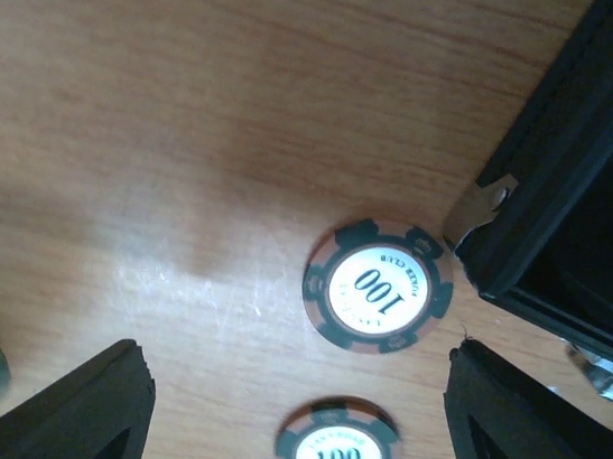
[request] In the direction the gripper is pointing, how far off is the chip at <378, 286>?
[reply] Approx. 2.5 centimetres.
[request] Looking at the image, is the chip at <378, 286> situated on the gripper's left or right?
[reply] Right.
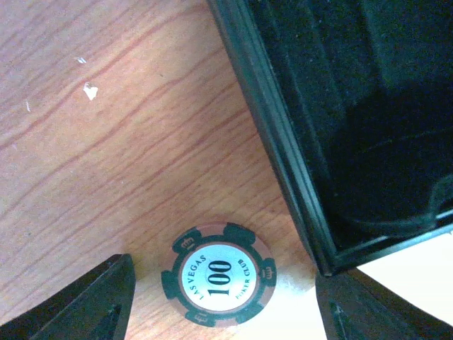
[request] In the direction the gripper is pointing, how far off is the black case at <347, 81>?
[reply] Approx. 0.9 centimetres.
[request] Looking at the image, is the black case situated on the gripper's left or right?
[reply] Right.
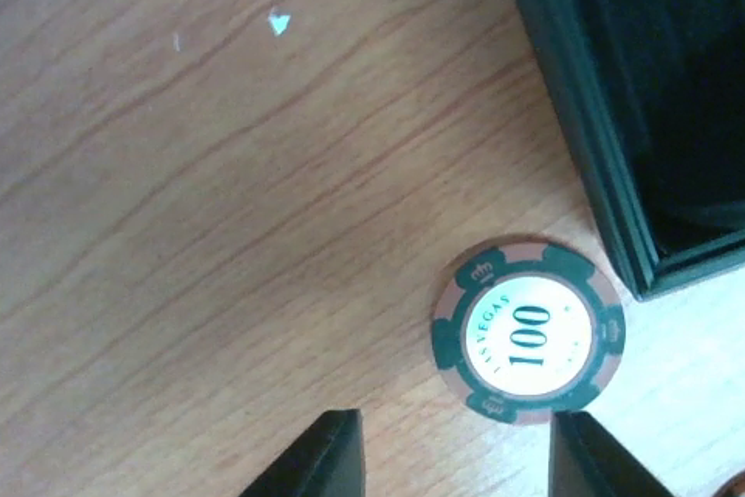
[request] In the direction the gripper is pointing, how far off is the chip at <527, 315>?
[reply] Approx. 3.4 centimetres.
[request] Looking at the image, is the chip at <527, 315> situated on the gripper's left or right?
[reply] Right.
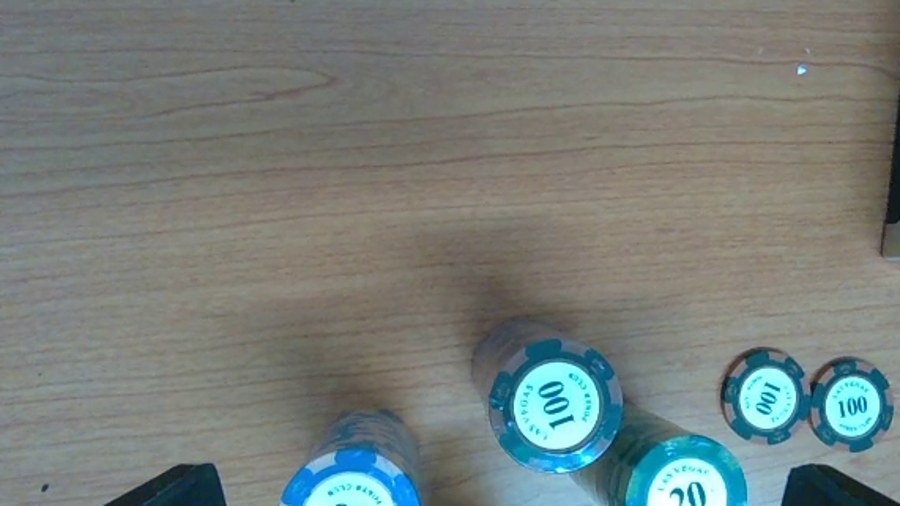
[request] In the direction the gripper is pointing, how far off is the chip at <765, 388>?
[reply] Approx. 14.5 centimetres.
[request] Looking at the image, is the chip at <765, 388> situated on the gripper's left or right?
[reply] Right.
